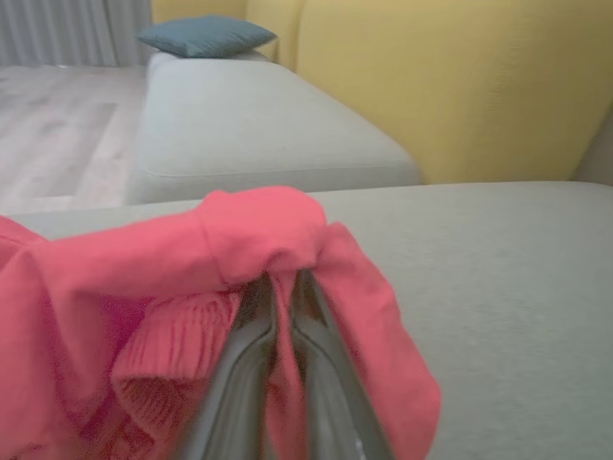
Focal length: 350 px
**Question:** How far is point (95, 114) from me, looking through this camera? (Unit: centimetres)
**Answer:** Roughly 184.9 cm from the viewpoint.

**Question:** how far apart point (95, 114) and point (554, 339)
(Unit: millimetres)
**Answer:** Roughly 2208 mm.

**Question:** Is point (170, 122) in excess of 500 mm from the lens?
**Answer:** yes

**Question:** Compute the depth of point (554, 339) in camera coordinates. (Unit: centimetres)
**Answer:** About 26.7 cm from the camera.

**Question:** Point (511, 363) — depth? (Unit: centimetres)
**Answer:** 24.4 cm.

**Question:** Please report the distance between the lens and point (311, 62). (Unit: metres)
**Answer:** Maybe 1.342 m.

